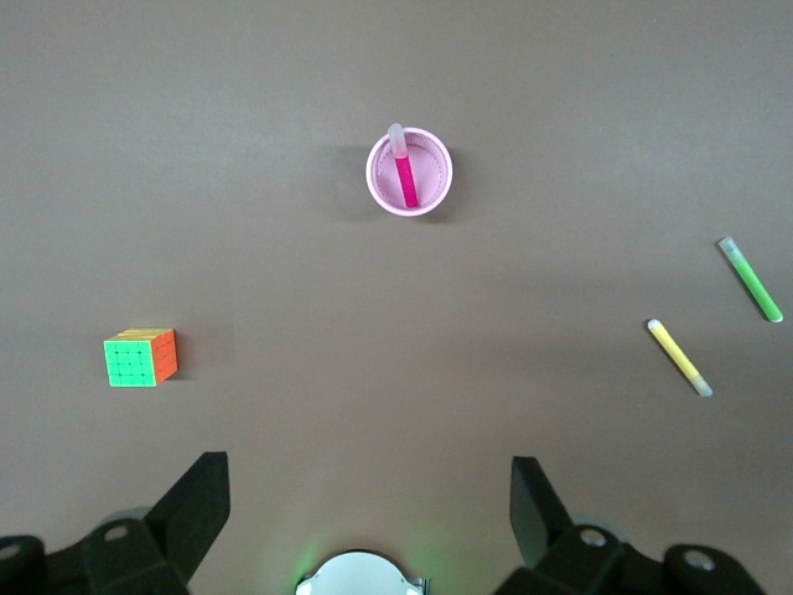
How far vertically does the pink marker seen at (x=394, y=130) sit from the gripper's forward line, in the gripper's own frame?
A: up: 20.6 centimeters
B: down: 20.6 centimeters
A
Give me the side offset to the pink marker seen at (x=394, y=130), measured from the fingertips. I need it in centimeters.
right: 0.4 centimeters
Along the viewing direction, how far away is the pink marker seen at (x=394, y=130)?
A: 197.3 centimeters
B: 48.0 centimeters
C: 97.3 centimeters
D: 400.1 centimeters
B
